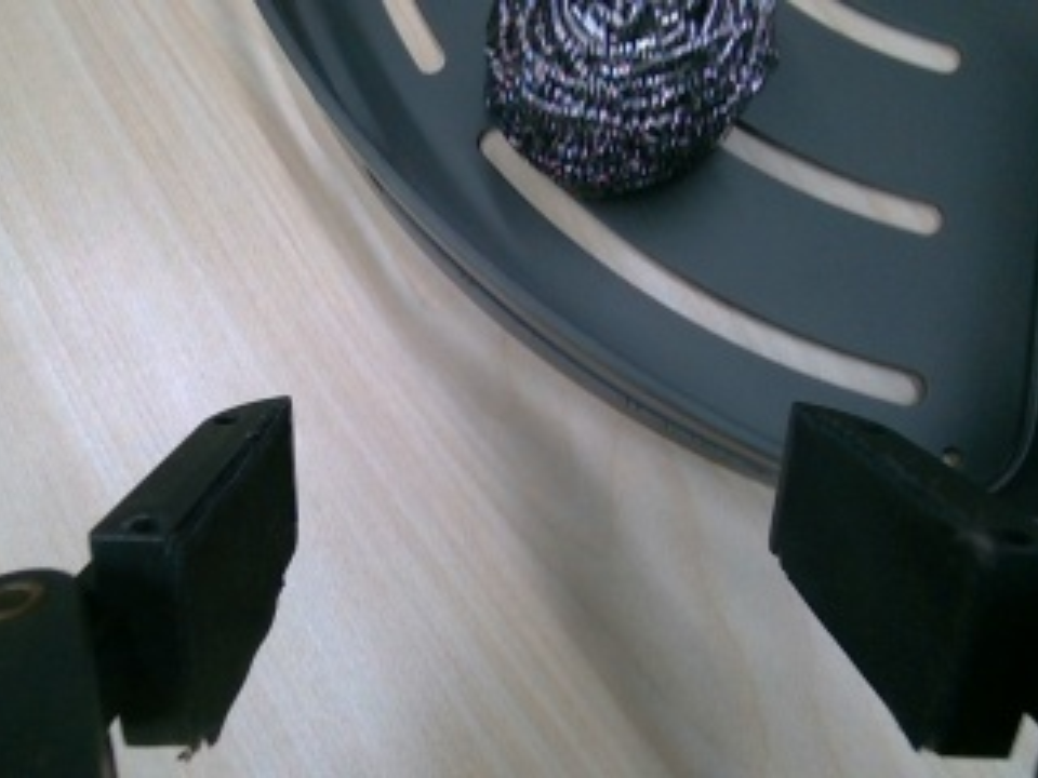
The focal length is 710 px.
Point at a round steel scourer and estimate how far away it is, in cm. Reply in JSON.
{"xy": [621, 76], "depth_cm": 13.4}
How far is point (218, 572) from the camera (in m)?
0.07
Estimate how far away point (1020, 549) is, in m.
0.06
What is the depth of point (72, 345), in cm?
17.8
